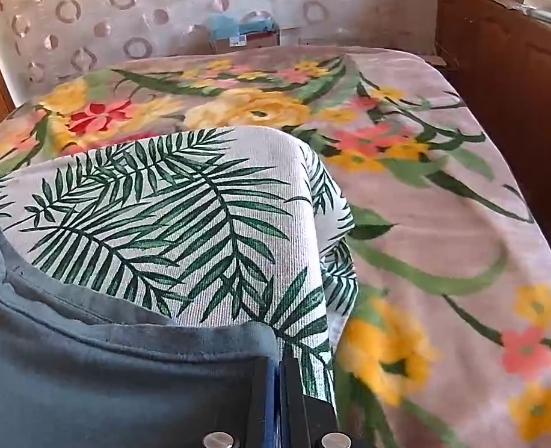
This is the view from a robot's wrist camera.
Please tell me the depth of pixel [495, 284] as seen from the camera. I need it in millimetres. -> 458
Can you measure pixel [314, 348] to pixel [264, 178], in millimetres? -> 115
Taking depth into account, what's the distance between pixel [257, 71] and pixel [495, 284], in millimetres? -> 868
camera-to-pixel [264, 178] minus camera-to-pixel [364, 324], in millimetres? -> -210
